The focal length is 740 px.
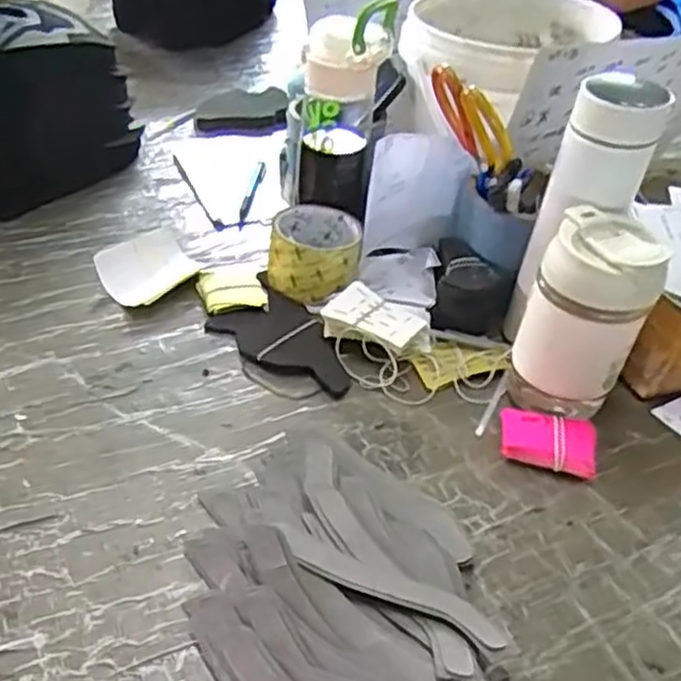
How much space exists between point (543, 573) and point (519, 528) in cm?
3.8

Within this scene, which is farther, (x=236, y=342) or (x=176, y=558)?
(x=236, y=342)

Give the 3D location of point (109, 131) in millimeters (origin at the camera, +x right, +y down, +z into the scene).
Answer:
(-278, -247, 876)

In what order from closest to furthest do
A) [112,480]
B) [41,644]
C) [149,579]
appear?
1. [41,644]
2. [149,579]
3. [112,480]

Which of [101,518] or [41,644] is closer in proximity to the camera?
[41,644]

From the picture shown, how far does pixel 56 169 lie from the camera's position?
866 mm

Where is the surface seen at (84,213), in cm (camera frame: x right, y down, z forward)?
(-28.6, -14.0, 80.9)

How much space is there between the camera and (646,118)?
567 mm

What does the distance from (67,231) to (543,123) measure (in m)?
0.489

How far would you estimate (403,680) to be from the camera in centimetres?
40.4

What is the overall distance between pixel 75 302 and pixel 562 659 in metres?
0.508

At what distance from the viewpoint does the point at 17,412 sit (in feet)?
1.860

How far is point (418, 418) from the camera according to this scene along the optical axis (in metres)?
0.612

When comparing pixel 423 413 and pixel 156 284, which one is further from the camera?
pixel 156 284

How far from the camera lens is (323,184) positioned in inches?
29.13

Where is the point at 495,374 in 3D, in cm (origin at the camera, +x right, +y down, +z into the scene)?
(13.1, 3.1, 65.3)

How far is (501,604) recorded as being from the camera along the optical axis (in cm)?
48.3

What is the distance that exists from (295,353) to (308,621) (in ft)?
0.894

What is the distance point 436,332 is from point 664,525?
0.237 metres

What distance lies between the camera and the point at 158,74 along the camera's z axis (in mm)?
1175

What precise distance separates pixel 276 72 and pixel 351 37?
56.8cm

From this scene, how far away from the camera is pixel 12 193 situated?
0.871 meters

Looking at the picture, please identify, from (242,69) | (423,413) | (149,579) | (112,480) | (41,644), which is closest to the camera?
(41,644)
